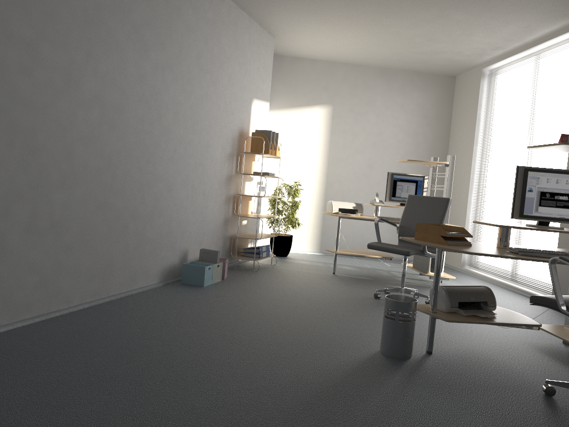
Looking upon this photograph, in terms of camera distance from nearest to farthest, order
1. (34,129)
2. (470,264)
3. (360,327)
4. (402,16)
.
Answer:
1. (34,129)
2. (360,327)
3. (402,16)
4. (470,264)

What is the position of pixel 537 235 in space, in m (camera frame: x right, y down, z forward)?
(2.90, 0.25, 5.65)

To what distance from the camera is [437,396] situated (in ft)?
8.46

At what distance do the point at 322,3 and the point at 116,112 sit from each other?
264 cm

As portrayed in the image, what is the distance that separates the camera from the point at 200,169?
5121 millimetres

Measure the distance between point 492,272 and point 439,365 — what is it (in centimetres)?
403

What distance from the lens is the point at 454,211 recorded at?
7.56 metres

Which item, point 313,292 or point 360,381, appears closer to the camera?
point 360,381

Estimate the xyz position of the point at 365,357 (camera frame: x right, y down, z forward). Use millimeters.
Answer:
(510, 904, 3090)

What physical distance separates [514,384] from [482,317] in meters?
0.50

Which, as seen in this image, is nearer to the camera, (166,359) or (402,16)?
(166,359)

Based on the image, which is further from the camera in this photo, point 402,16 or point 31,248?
point 402,16

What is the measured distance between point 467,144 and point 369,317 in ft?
13.9

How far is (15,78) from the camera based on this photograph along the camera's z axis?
294 centimetres

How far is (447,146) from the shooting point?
25.9 feet

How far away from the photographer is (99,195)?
3.72m

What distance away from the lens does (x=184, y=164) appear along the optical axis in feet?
15.8

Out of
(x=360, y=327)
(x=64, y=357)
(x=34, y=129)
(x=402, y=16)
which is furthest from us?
(x=402, y=16)

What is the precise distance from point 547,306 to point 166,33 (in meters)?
3.63

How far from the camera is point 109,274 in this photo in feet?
12.9

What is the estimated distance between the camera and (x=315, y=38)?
6.48 meters

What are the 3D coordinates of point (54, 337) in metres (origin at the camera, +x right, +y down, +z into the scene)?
(-1.39, 0.75, 2.98)

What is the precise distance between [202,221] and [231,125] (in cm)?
120
